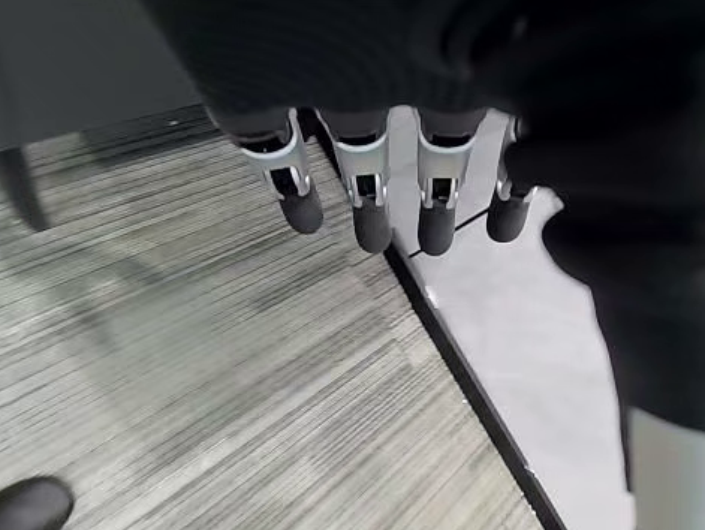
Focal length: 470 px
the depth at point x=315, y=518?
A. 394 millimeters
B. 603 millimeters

B

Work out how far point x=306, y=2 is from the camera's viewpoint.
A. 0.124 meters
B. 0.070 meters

B

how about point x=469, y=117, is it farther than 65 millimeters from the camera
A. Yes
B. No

A

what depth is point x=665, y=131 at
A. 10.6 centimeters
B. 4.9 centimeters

B

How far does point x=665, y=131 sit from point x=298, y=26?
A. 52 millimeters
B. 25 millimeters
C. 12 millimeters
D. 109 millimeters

A

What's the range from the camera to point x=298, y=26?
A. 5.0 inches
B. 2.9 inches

B

